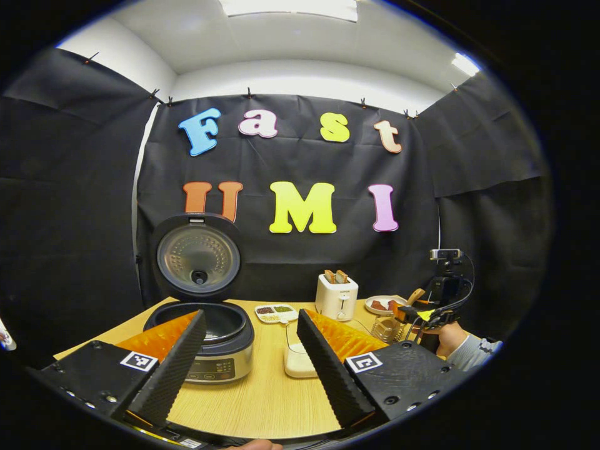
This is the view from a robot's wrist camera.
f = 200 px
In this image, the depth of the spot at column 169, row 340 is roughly 81 millimetres.
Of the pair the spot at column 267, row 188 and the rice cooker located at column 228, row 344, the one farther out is the spot at column 267, row 188.
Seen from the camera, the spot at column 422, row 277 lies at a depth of 1066 millimetres.
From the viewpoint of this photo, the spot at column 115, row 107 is 535 millimetres away.
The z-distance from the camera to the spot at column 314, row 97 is 1090 millimetres.
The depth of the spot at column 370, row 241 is 1045 millimetres.
